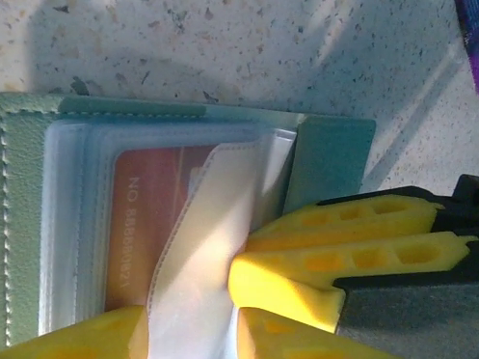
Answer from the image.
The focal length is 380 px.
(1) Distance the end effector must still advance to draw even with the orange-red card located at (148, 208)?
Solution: Approx. 1.0 centimetres.
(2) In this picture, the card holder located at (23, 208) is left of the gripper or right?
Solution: Hmm, left.
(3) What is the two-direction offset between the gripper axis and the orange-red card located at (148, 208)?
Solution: You'd move 1.1 centimetres to the left and 2.8 centimetres up.
